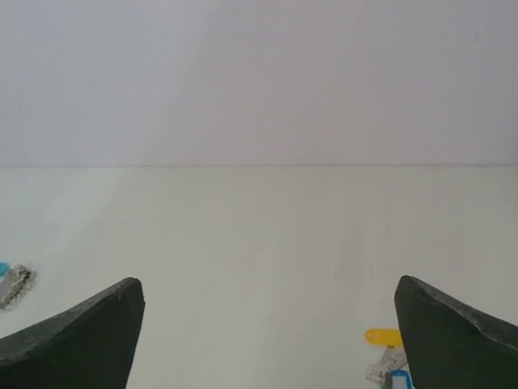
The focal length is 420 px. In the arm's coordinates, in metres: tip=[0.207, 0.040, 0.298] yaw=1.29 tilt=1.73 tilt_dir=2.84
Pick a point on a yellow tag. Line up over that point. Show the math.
Yellow tag: pixel (387, 338)
Going straight down, the gripper lands: below the image
Offset right in the image ≈ 0.093 m
Offset up in the image ≈ 0.178 m
Image right, in the arm's axes = (cos(yaw), sin(yaw)) = (cos(1.29), sin(1.29)) = (0.277, 0.961)
Image up, in the arm's axes = (-sin(yaw), cos(yaw)) = (-0.961, 0.277)
Move = offset right × image right + offset up × image up = 0.093 × (0.277, 0.961) + 0.178 × (-0.961, 0.277) = (-0.145, 0.139) m
Goal = tip + move = (0.207, 0.040) + (-0.145, 0.139) = (0.062, 0.179) m
Distance to move = √((-0.145)² + 0.139²) = 0.201 m
Lined up to begin with (within 0.02 m)? 0.201 ≥ 0.02, so no
